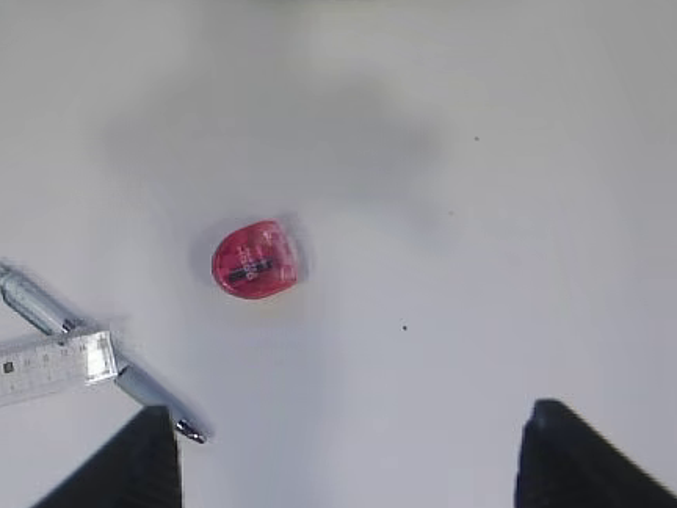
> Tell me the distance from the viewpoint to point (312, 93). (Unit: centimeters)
41.8 cm
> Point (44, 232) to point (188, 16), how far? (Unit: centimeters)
14.2 cm
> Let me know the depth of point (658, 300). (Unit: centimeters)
39.0 cm
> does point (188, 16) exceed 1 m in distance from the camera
no
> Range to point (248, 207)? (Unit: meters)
0.415 m
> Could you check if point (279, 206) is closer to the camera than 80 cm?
yes
